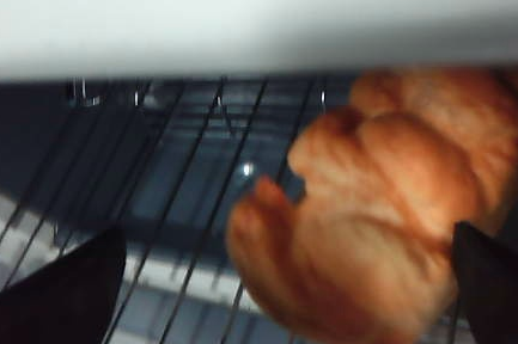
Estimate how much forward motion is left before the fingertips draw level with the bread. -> 0.5 inches
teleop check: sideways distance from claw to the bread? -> right 1.3 inches
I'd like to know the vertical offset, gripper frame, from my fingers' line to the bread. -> up 0.7 inches
